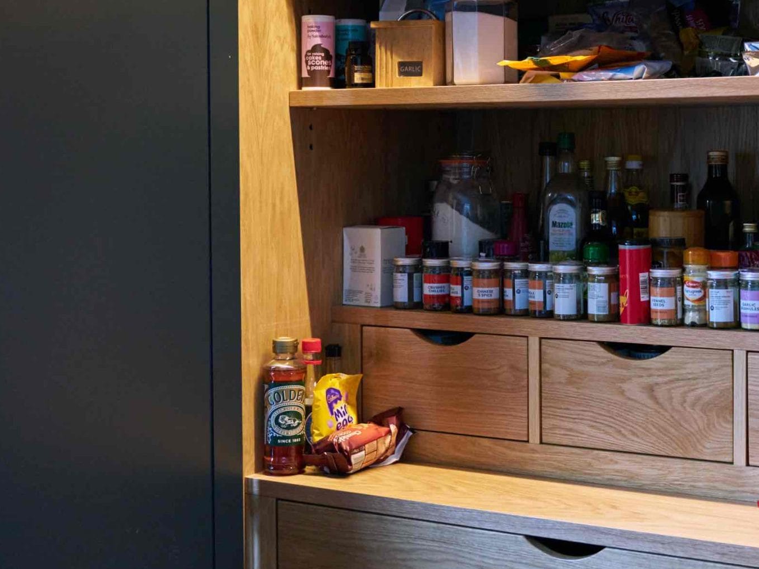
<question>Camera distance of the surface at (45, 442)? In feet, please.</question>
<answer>Approximately 8 ft.</answer>
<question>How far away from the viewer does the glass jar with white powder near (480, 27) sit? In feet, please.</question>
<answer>It's 9 ft away.</answer>
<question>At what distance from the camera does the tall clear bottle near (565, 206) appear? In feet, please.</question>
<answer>Roughly 9 ft.</answer>
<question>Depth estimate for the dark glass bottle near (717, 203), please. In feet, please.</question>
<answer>Roughly 9 ft.</answer>
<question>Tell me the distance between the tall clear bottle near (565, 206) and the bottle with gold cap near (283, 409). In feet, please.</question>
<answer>Straight line: 2 ft.</answer>
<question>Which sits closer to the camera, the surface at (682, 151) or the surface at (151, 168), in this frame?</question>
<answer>It's the surface at (151, 168).</answer>
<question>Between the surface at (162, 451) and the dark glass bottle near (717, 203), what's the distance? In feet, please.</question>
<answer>Somewhere around 3 ft.</answer>
